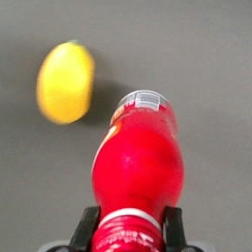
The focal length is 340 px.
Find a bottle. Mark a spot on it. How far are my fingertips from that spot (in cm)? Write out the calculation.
Where the fingertips would meet: at (128, 226), depth ≈ 15.5 cm
Bottle: at (138, 172), depth ≈ 15.3 cm
Ahead = object depth - fingertip depth = 15.3 - 15.5 = -0.2 cm
Right of the fingertips ≈ 0.5 cm
Down from the fingertips ≈ -2.5 cm
Straight-line distance = √(ahead² + right² + down²) = √((-0.2)² + 0.5² + (-2.5)²) = 2.6 cm
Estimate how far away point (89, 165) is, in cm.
39.9
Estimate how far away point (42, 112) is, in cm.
38.2
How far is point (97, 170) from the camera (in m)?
0.17
